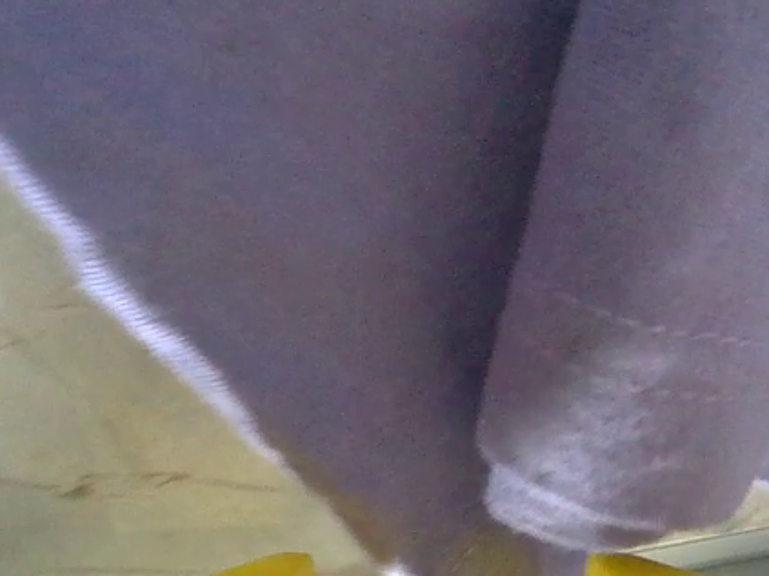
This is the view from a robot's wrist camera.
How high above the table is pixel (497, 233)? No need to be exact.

~0 cm

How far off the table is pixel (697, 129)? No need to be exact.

~2 cm

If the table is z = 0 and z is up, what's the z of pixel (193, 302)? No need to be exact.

~0 cm

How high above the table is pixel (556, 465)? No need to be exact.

~2 cm

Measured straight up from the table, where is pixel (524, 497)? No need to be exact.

~2 cm

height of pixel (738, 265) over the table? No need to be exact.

~2 cm

